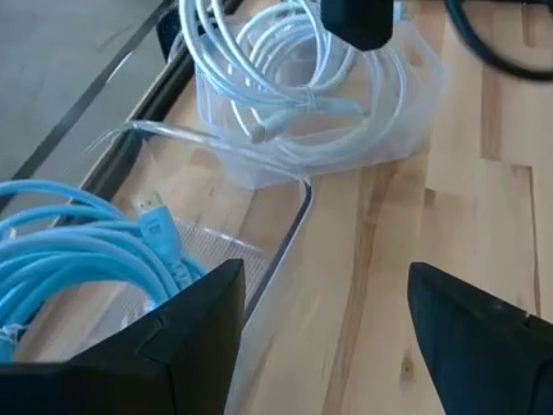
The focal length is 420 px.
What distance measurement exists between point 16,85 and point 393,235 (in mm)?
2321

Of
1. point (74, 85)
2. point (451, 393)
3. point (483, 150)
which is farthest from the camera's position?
point (74, 85)

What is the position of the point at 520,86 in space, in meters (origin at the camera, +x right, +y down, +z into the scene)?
(0.254, -0.126, 0.421)

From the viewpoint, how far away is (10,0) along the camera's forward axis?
8.717ft

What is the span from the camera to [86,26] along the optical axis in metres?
2.369

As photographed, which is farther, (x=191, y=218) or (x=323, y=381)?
(x=191, y=218)

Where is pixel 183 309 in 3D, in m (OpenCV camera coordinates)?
(-0.017, 0.019, 0.078)

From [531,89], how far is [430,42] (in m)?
0.126

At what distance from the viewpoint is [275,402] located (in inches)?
10.46

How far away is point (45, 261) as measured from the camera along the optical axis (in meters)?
0.212

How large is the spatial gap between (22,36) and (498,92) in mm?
2704

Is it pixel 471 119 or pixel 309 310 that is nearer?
pixel 309 310

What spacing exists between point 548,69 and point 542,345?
1.564 ft

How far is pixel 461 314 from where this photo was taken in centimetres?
7.7

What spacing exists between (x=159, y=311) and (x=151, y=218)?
0.183 m

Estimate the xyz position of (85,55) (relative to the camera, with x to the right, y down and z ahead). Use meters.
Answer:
(-1.001, -0.795, 2.186)

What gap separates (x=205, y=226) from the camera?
0.356 meters

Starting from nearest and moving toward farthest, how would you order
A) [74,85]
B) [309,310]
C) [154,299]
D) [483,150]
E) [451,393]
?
1. [451,393]
2. [154,299]
3. [309,310]
4. [483,150]
5. [74,85]

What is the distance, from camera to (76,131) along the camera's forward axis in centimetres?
183.0

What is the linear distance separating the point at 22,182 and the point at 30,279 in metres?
0.067

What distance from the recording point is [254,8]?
1.812 feet

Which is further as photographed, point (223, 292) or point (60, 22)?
point (60, 22)

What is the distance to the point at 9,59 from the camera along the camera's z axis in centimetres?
222.8
